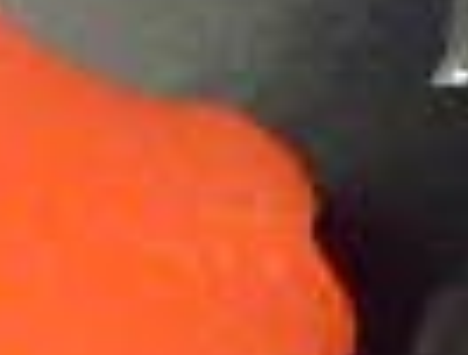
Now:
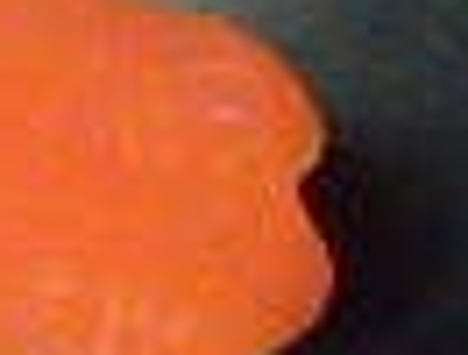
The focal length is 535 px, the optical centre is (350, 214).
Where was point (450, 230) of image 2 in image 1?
[438, 267]
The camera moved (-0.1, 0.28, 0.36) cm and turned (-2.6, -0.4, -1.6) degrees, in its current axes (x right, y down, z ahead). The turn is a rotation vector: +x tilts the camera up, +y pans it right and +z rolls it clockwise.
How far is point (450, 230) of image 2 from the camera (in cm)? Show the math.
Same point in image 1: (438, 267)
Lens distortion: small
With the camera's turn undone = (438, 267) rotated by (2.6, 0.4, 1.6) degrees = (440, 245)
Parallax in y = 245 - 230 = 15 px
Pixels from centre = 245 - 214 = 31 px
Depth = (focal length × move down - pixels from centre × move ahead) / parallax = (535 × 0.28 - 31 × 0.36) / 15 = (149.8 - 11.16) / 15 = 138.64 / 15 = 9.2 cm
